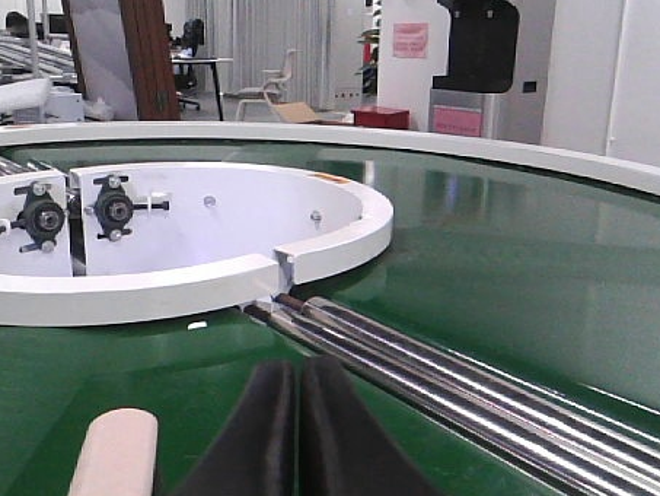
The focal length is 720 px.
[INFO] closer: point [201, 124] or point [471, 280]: point [471, 280]
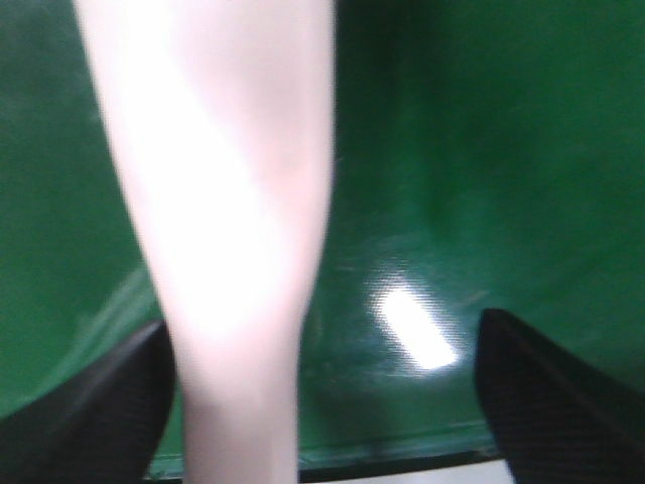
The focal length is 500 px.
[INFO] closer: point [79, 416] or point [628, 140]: point [79, 416]
